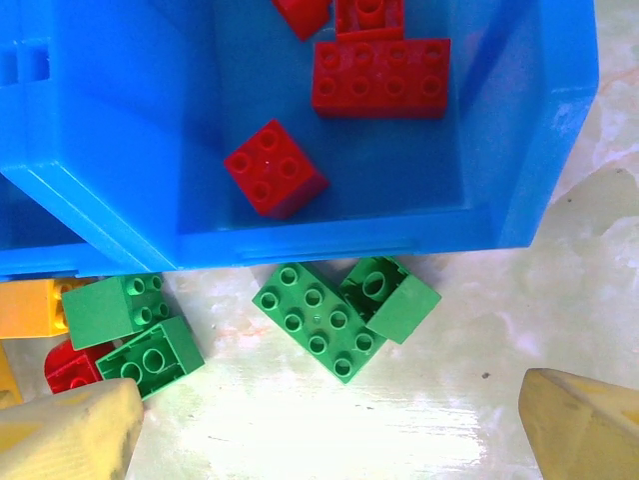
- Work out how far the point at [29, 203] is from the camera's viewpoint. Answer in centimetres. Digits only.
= 25
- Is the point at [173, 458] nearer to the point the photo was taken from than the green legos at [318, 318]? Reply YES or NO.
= NO
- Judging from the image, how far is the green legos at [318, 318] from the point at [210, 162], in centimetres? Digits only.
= 10
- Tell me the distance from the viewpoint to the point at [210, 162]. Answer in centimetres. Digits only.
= 20
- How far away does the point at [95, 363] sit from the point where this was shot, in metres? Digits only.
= 0.22
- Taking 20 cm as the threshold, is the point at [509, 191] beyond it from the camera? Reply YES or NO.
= NO
